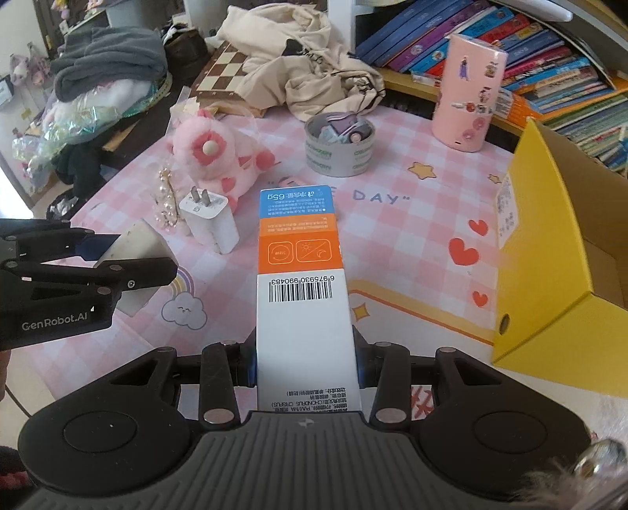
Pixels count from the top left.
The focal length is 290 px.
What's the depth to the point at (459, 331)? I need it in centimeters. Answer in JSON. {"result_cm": 21.2}
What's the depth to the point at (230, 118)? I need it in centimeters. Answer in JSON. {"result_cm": 42.5}
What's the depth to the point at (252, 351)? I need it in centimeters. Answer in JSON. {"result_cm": 10.4}
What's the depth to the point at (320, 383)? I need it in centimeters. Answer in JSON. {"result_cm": 9.5}
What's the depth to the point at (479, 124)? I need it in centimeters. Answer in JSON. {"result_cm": 31.7}
